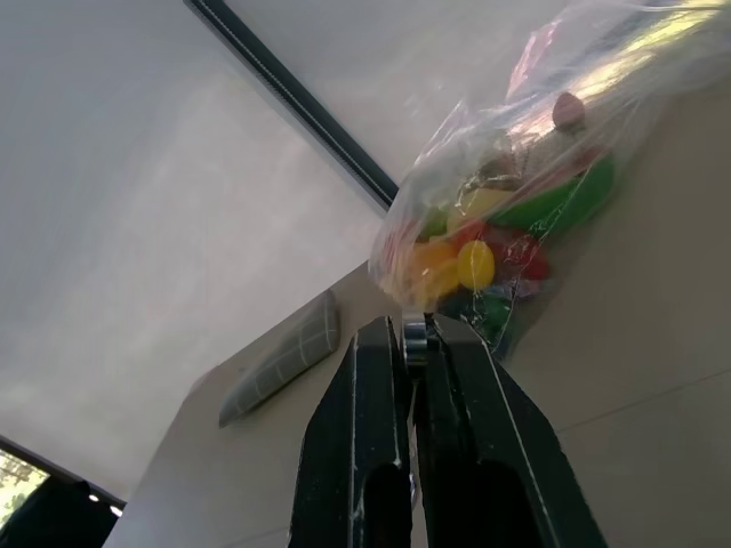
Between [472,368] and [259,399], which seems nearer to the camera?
[472,368]

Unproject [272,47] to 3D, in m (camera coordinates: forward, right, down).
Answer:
(0.746, -0.144, -0.373)

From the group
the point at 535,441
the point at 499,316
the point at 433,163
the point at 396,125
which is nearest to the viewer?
the point at 535,441

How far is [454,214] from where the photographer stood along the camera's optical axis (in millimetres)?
387

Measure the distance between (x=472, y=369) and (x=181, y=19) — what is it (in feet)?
2.724

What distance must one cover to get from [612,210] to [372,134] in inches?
21.01

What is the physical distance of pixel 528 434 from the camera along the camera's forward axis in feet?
0.207

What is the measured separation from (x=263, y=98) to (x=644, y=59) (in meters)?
0.596

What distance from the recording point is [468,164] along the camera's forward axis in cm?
42.2

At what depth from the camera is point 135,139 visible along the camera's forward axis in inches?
32.23

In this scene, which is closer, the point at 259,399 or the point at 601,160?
the point at 601,160

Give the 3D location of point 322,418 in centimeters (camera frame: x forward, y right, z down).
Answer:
(6.9, -0.6, 2.2)

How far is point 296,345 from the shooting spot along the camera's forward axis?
57.7 centimetres

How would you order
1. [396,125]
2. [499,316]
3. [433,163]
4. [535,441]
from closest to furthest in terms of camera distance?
[535,441]
[499,316]
[433,163]
[396,125]

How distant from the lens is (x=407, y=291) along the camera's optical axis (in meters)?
0.403

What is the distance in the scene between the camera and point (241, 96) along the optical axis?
784 millimetres

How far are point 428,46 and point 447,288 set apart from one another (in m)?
0.504

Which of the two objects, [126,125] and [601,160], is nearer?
[601,160]

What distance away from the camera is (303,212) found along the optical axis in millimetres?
903

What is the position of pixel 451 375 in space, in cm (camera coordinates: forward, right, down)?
(7.4, 1.5, 1.7)

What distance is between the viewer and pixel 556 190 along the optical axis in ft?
1.140

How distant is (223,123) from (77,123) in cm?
25.6

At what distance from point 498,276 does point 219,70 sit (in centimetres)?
64.6
